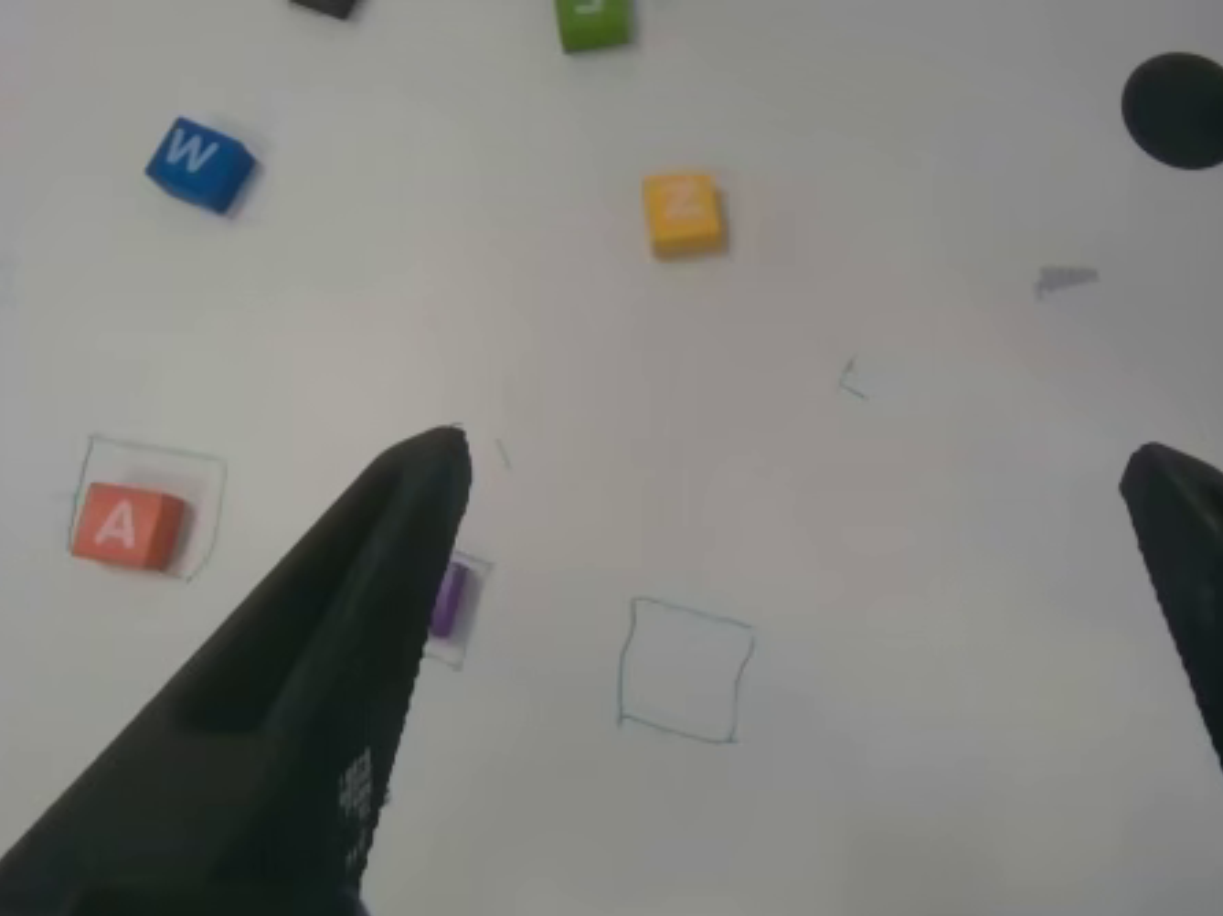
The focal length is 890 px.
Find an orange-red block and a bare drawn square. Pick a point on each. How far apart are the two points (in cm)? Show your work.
Orange-red block: pixel (132, 519), depth ≈ 34.1 cm
Bare drawn square: pixel (686, 648), depth ≈ 35.3 cm
Gap in the image plane ≈ 21.9 cm
Depth gap = 35.3 − 34.1 = 1.2 cm
Straight-line distance = √(gap in the image plane² + depth gap²) = √(21.9² + 1.2²) = 21.9 cm
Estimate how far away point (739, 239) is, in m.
0.385
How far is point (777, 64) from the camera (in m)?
0.400
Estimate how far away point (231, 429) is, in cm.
36.3
